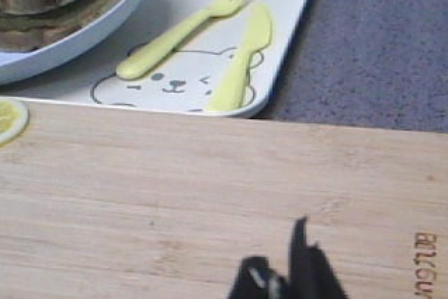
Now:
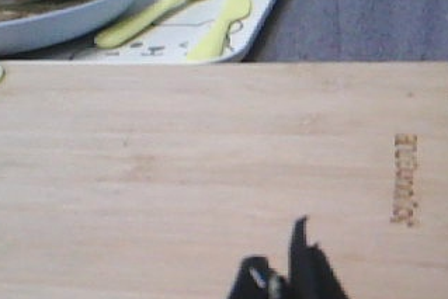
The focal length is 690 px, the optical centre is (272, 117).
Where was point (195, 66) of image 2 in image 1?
[217, 120]
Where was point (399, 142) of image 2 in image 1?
[419, 243]
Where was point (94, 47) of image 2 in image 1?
[116, 77]
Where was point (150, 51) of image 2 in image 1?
[172, 86]
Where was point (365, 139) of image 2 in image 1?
[386, 237]
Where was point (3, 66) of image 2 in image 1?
[28, 108]
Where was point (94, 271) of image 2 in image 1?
out of view
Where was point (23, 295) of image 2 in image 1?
out of view
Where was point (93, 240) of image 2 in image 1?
out of view
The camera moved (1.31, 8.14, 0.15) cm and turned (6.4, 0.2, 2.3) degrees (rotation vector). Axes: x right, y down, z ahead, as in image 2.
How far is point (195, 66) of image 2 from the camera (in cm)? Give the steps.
Same point in image 1: (217, 120)
Lens distortion: small
Without the rotation = (217, 120) rotated by (-6.4, -0.2, -2.3) degrees = (216, 200)
Disparity in y = 200 - 66 = 134 px
Pixels from centre = 200 - 117 = 83 px
Depth = (focal length * move down - pixels from centre * move ahead) / disparity = (690 * 8.14 - 83 * 0.15) / 134 = (5616.6 - 12.45) / 134 = 5604.15 / 134 = 41.8 cm
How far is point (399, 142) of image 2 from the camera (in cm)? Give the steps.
Same point in image 1: (419, 243)
Lens distortion: small
Without the rotation = (419, 243) rotated by (-6.4, -0.2, -2.3) degrees = (427, 318)
Disparity in y = 318 - 142 = 176 px
Pixels from centre = 318 - 117 = 201 px
Depth = (focal length * move down - pixels from centre * move ahead) / disparity = (690 * 8.14 - 201 * 0.15) / 176 = (5616.6 - 30.15) / 176 = 5586.45 / 176 = 31.7 cm
